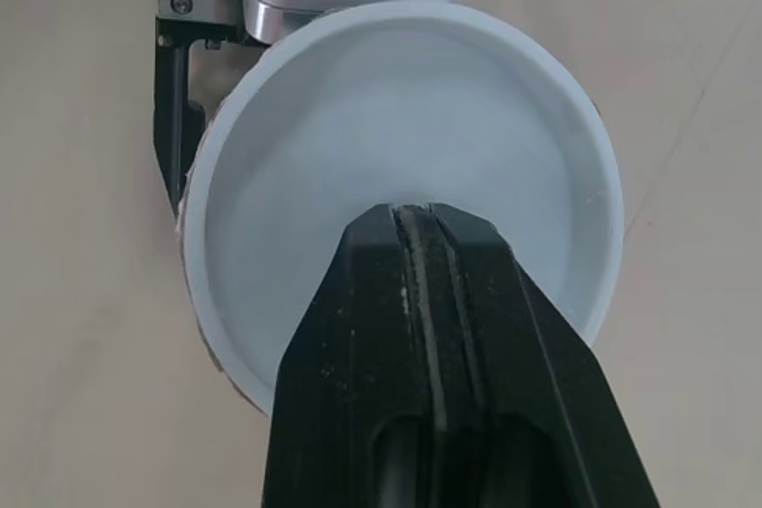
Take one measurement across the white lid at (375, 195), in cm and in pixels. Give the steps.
Physical size ≈ 7.0 cm
Edges: (184, 237), (610, 145)
Size in pixels = √((610 - 184)² + (237 - 145)²) = 436 px
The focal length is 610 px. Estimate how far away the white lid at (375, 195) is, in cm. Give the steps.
Depth = focal length × physical size / size in pixels = 610 × 7.0 / 436 = 9.8 cm
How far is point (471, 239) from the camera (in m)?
0.079
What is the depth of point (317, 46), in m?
0.091
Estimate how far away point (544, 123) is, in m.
0.103
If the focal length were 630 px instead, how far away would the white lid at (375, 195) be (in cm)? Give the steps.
Depth = focal length × physical size / size in pixels = 630 × 7.0 / 436 = 10.1 cm
